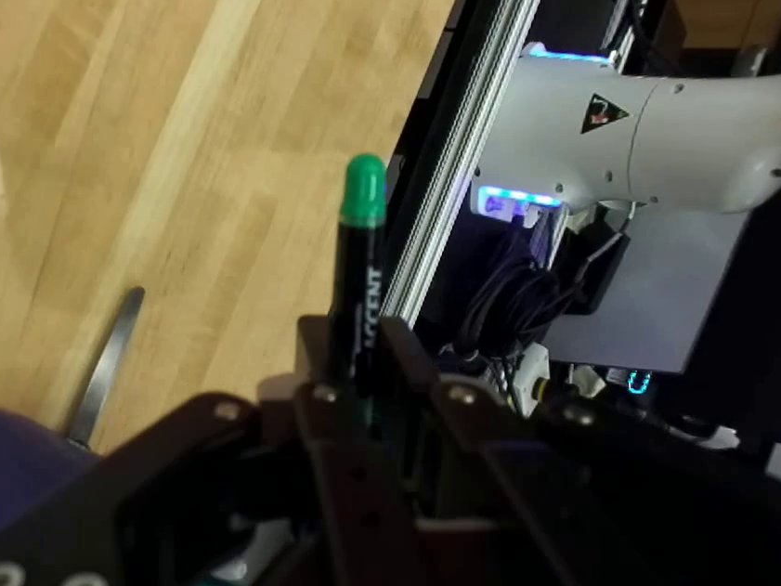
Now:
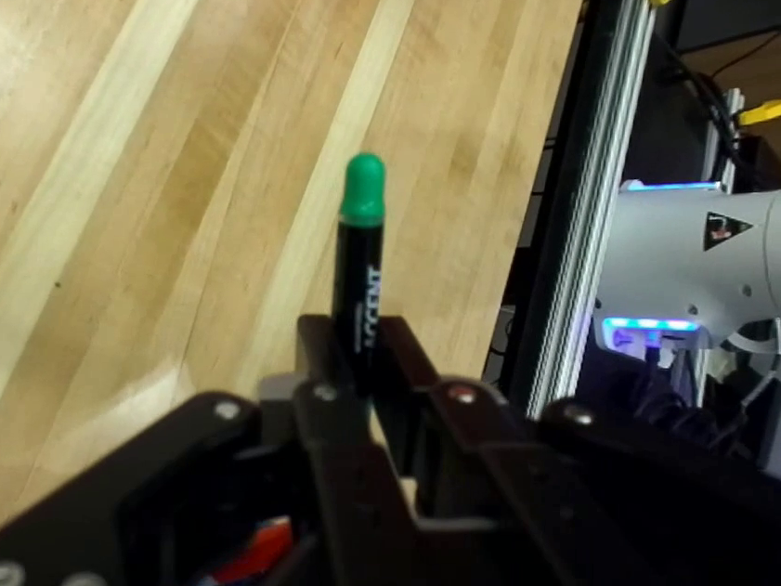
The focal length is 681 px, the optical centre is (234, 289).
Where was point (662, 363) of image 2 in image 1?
[527, 223]
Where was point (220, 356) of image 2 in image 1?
[79, 270]
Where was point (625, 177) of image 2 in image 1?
[530, 37]
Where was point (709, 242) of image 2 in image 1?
[587, 126]
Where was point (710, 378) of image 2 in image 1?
[568, 230]
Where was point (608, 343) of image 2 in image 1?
[480, 208]
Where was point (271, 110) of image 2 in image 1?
out of view
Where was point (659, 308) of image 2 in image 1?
[530, 183]
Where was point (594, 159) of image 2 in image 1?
[500, 24]
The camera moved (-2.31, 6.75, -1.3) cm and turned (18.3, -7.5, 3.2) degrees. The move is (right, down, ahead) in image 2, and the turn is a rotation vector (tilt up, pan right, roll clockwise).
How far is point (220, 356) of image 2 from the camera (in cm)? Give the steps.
In image 1: (79, 270)
Lens distortion: small
With the camera's turn undone = (79, 270) rotated by (-18.3, 7.5, -3.2) degrees = (172, 498)
Disparity in y = 498 - 356 = 142 px
Pixels from centre = 498 - 289 = 209 px
Depth = (focal length · move down - pixels from centre · move ahead) / disparity = (681 · 6.75 - 209 · (-1.3)) / 142 = (4596.75 - (-271.7)) / 142 = 4868.45 / 142 = 34.3 cm
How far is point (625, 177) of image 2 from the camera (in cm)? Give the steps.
In image 1: (530, 37)
Lens distortion: small
With the camera's turn undone = (530, 37) rotated by (-18.3, 7.5, -3.2) degrees = (609, 239)
Disparity in y = 239 - 177 = 62 px
Pixels from centre = 239 - 289 = -50 px
Depth = (focal length · move down - pixels from centre · move ahead) / disparity = (681 · 6.75 - (-50) · (-1.3)) / 62 = (4596.75 - 65) / 62 = 4531.75 / 62 = 73.1 cm
